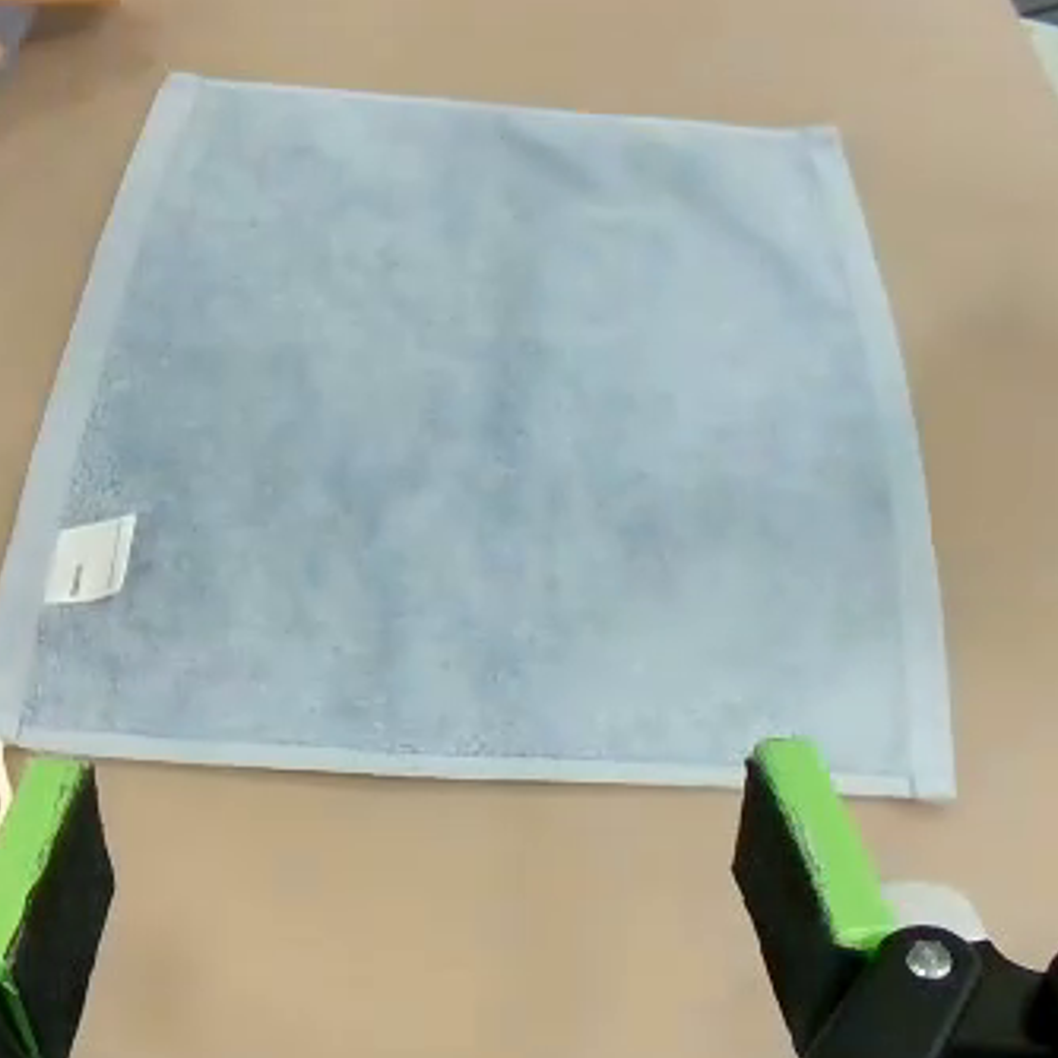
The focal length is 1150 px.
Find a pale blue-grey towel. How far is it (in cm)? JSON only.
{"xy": [492, 413], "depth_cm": 44.5}
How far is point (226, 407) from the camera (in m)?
0.440
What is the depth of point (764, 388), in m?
0.460
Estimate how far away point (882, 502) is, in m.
0.433
